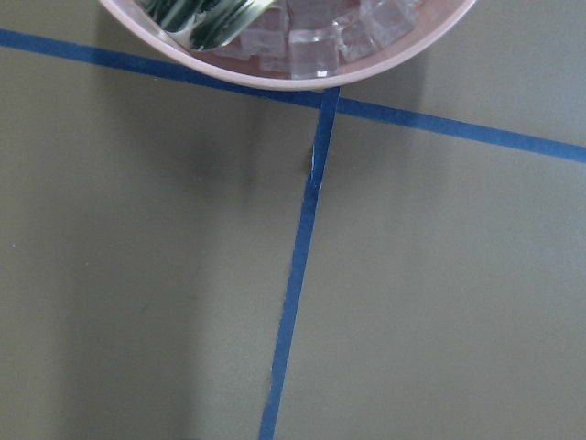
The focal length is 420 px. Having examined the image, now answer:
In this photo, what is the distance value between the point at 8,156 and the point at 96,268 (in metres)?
0.086

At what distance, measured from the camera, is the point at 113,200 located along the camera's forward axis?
266 millimetres

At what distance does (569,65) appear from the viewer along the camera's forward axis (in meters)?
0.278

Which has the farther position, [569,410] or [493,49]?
[569,410]

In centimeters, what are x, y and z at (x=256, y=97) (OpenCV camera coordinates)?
(-2.4, -7.6, 26.7)

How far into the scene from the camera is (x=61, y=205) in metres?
0.265

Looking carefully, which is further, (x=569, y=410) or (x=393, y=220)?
(x=569, y=410)

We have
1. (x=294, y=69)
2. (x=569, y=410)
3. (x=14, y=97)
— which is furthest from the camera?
(x=569, y=410)

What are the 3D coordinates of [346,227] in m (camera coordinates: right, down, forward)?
(0.034, 0.006, 0.277)

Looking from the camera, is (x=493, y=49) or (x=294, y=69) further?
(x=493, y=49)

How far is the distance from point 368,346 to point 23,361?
0.739 feet

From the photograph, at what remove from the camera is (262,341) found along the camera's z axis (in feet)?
0.921

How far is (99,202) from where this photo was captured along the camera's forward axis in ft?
0.873

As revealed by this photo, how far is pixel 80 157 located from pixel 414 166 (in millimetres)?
212

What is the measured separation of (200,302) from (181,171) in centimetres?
8.5

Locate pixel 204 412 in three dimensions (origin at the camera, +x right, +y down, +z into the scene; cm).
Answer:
(-6.0, 13.0, 28.2)

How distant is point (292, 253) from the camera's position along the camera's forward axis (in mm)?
277

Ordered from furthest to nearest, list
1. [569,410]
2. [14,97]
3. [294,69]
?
[569,410]
[14,97]
[294,69]

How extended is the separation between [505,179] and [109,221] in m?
0.259

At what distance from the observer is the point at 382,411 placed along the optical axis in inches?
11.43

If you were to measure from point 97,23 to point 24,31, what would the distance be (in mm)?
44

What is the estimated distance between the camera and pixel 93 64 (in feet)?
0.848

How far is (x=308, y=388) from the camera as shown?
0.937 feet
